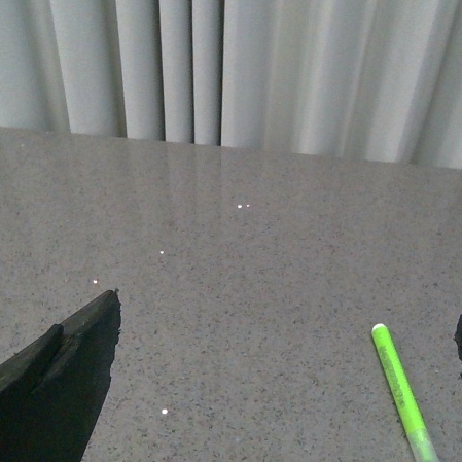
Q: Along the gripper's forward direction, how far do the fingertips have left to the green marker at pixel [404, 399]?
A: 12.5cm
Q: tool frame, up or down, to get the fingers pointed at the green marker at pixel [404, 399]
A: Down
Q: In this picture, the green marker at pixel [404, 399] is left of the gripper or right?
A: Right
